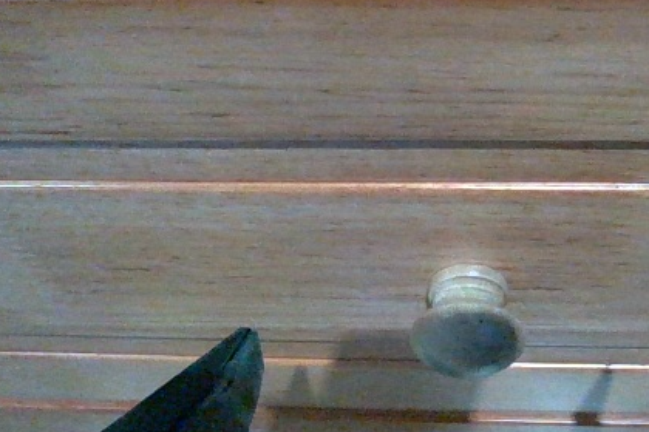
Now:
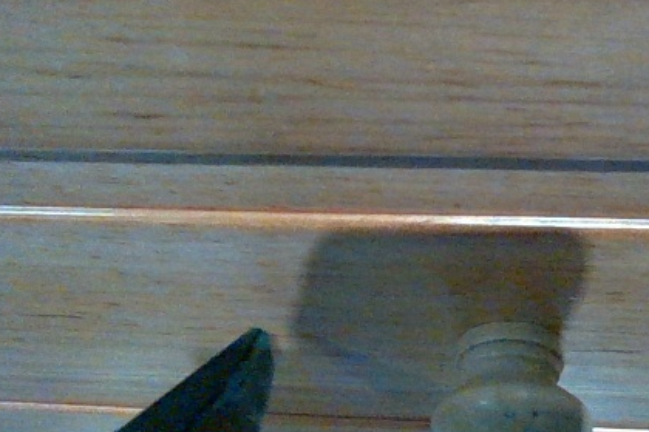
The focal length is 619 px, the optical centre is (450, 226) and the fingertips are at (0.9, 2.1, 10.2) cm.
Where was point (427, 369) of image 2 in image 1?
[410, 308]
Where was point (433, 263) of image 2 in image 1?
[408, 218]
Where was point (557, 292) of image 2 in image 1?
[496, 239]
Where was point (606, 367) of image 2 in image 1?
[540, 303]
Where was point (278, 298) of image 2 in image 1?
[298, 249]
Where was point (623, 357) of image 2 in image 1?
[551, 293]
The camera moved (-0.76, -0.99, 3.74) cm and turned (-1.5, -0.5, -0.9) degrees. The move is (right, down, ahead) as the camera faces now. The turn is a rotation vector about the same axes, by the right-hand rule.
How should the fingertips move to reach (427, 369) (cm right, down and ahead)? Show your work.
Same point in image 1: (410, 308)
Lens distortion: small
Corrected for the turn = (410, 308) rotated by (1.5, 0.5, 0.9) degrees = (414, 291)
Parallax in y = 291 − 369 = -78 px
Pixels from centre = 291 − 226 = 65 px
Depth = (focal length × move down − pixels from centre × move ahead) / parallax = (619 × (-0.99) − 65 × 3.74) / (-78) = (-612.81 − 243.1) / (-78) = -855.91 / (-78) = 11.0 cm
Right of the camera = (x − centre x) × depth / focal length = (427 − 450) × 11.0 / 619 = -0.4 cm
Down from the camera = (y − centre y) × depth / focal length = (369 − 226) × 11.0 / 619 = 2.5 cm
From the fingertips = (right, down, depth) − fingertips = (-0.4, 2.5, 11.0) − (0.9, 2.1, 10.2) = (-1.3, 0.4, 0.8) cm
Would closing now pinch that exact spot? maybe
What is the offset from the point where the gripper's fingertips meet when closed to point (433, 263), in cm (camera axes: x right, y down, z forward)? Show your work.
Same point in image 1: (408, 218)
Lens distortion: small
Corrected for the turn = (408, 218) rotated by (1.5, 0.5, 0.9) degrees = (414, 201)
Parallax in y = 201 − 263 = -62 px
Pixels from centre = 201 − 226 = -25 px
Depth = (focal length × move down − pixels from centre × move ahead) / parallax = (619 × (-0.99) − (-25) × 3.74) / (-62) = (-612.81 − (-93.5)) / (-62) = -519.31 / (-62) = 8.4 cm
Right of the camera = (x − centre x) × depth / focal length = (433 − 450) × 8.4 / 619 = -0.2 cm
Down from the camera = (y − centre y) × depth / focal length = (263 − 226) × 8.4 / 619 = 0.5 cm
From the fingertips = (right, down, depth) − fingertips = (-0.2, 0.5, 8.4) − (0.9, 2.1, 10.2) = (-1.1, -1.6, -1.8) cm
Would closing now pinch that exact spot? no
